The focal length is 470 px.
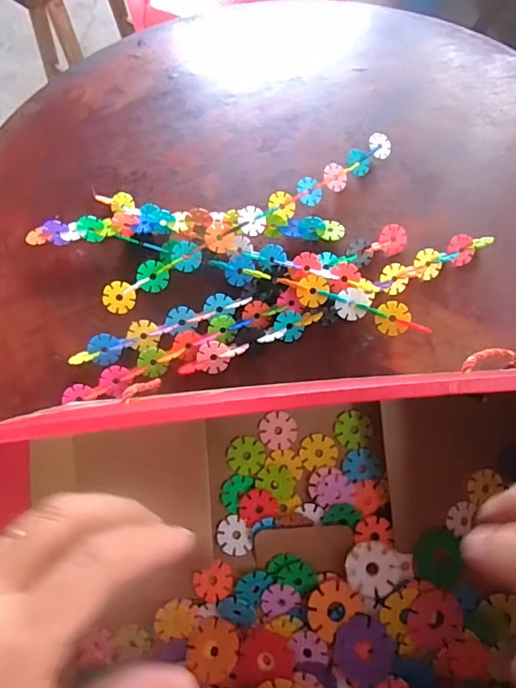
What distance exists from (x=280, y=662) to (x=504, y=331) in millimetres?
360

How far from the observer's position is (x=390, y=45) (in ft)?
2.21

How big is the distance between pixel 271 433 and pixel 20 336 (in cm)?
29.2

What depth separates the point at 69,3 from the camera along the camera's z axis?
1706 millimetres

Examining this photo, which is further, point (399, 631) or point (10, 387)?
point (10, 387)

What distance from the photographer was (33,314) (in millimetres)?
512

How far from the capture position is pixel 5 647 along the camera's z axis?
0.14m

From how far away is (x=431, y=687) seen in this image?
13.93 inches

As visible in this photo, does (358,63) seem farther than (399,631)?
Yes

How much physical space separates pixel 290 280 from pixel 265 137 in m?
0.25

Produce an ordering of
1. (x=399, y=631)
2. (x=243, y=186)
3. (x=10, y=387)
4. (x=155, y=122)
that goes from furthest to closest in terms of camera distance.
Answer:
(x=155, y=122) > (x=243, y=186) > (x=10, y=387) > (x=399, y=631)

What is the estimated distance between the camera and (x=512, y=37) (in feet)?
4.62

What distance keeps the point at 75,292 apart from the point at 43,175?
0.19 m

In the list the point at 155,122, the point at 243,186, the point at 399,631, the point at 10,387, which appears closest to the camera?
the point at 399,631

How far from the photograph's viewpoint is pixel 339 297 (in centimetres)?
46.0

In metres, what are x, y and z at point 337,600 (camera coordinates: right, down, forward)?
(0.062, 0.199, 0.369)

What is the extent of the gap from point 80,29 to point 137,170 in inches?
60.49

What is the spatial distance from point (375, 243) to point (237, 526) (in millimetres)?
318

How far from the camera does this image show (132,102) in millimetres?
660

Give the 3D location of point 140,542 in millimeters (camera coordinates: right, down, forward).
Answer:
(-44, 74, 178)

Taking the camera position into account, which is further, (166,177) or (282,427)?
(166,177)

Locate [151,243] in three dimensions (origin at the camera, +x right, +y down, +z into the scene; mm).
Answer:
(-118, -112, 527)

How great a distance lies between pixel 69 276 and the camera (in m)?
0.54
